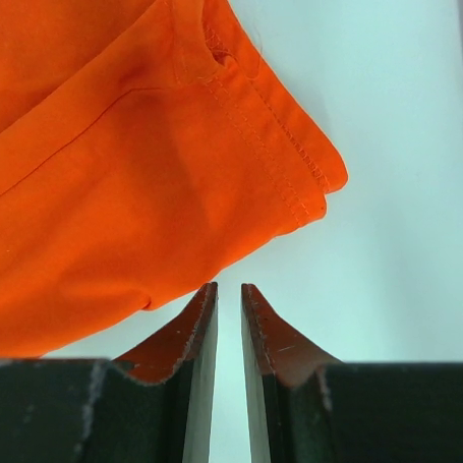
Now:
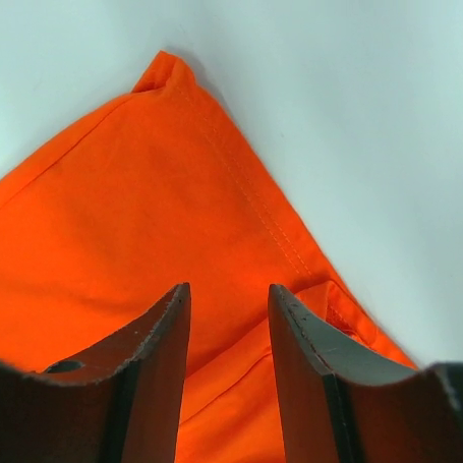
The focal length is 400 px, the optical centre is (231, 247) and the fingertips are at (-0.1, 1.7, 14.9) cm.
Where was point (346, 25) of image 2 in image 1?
out of view
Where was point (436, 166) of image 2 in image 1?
out of view
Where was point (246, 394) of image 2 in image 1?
[96, 149]
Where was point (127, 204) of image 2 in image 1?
out of view
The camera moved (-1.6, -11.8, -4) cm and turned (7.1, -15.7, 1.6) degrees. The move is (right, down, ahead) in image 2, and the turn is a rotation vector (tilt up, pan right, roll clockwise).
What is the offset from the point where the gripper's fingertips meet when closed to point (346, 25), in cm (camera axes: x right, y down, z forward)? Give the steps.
Same point in image 1: out of view, so can't triangulate
Estimated depth: about 19.8 cm
Right of the camera: about 5.8 cm
Down from the camera: about -11.1 cm
Offset = (right, down, depth) - fingertips = (5.8, -11.1, 19.8) - (-0.1, 1.7, 14.9) = (5.9, -12.8, 4.9) cm
Between the fingers? no
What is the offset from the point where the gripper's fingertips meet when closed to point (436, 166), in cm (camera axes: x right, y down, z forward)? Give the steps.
Same point in image 1: out of view, so can't triangulate
Estimated depth: about 20.5 cm
Right of the camera = (x - centre x) * depth / focal length = (436 - 231) * 20.5 / 400 = 10.5 cm
Down from the camera = (y - centre y) * depth / focal length = (166 - 247) * 20.5 / 400 = -4.2 cm
Offset = (right, down, depth) - fingertips = (10.5, -4.2, 20.5) - (-0.1, 1.7, 14.9) = (10.6, -5.9, 5.6) cm
Between the fingers? no
